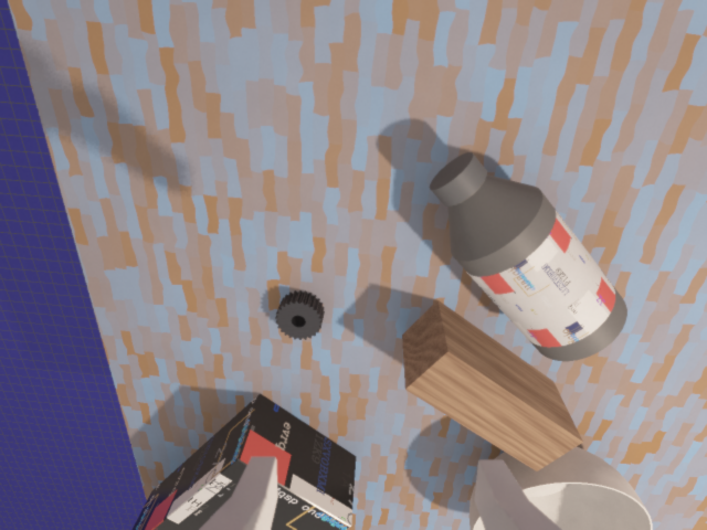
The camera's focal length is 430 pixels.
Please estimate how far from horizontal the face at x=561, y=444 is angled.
approx. 0 deg
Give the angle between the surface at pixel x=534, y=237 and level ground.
approx. 25 deg
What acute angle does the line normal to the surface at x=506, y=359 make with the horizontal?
approx. 0 deg
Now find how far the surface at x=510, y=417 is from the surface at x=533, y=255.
approx. 124 mm
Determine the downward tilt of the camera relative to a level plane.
approx. 62 deg
